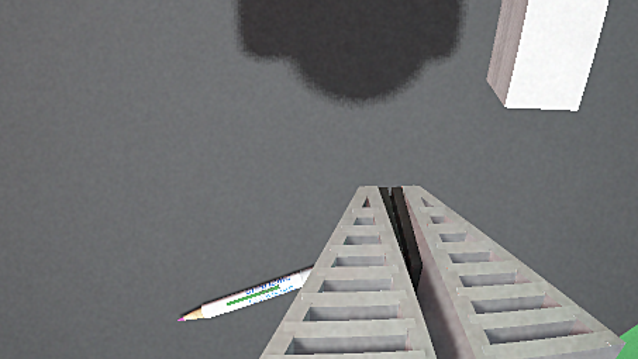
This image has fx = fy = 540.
Query: Along the tool's pointing axis, how far past the tip is the marker?
Result: approximately 8.6 inches
Query: Along the tool's pointing axis, how far past the tip is point (327, 155)?
Result: approximately 8.9 inches
Query: Along the tool's pointing axis, how far past the tip is point (473, 192)?
Result: approximately 9.0 inches
